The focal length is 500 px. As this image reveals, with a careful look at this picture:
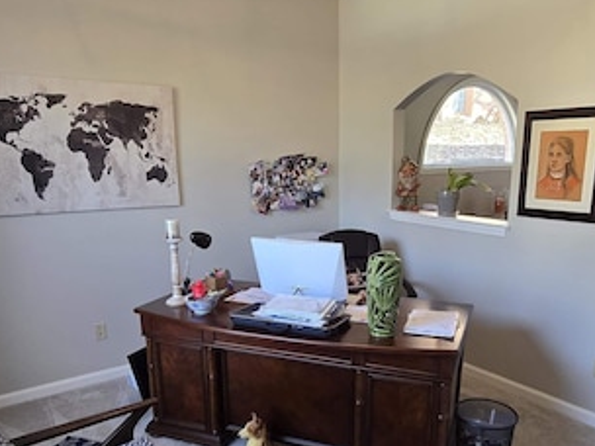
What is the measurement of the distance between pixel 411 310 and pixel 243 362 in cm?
88

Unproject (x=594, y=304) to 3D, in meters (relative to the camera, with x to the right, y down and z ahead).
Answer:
(1.65, 0.46, 2.60)

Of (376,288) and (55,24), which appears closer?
(376,288)

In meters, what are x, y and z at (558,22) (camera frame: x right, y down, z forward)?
(1.40, -1.03, 2.73)

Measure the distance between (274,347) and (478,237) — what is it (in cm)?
169

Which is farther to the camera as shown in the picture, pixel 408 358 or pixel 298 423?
pixel 298 423

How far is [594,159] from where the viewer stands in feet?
8.45

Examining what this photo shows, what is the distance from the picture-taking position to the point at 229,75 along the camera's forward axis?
3.71m

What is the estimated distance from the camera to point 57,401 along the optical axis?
309 cm

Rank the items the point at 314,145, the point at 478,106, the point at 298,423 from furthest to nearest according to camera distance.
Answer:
the point at 478,106 > the point at 314,145 > the point at 298,423

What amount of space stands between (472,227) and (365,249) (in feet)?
2.64

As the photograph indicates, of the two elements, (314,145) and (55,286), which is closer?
(55,286)

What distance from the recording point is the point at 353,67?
4055mm

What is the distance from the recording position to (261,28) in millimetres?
3806

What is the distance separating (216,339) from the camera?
235 centimetres

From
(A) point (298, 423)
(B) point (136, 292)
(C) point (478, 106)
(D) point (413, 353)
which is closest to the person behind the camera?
(D) point (413, 353)

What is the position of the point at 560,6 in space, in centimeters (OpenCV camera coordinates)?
(140, -110, 272)

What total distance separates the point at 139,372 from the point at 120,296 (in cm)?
65

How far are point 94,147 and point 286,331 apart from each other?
6.03ft

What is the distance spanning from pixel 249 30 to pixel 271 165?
92 cm

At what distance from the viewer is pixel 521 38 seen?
2908 mm

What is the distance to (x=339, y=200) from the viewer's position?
4282 mm

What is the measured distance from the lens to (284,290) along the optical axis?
8.11ft
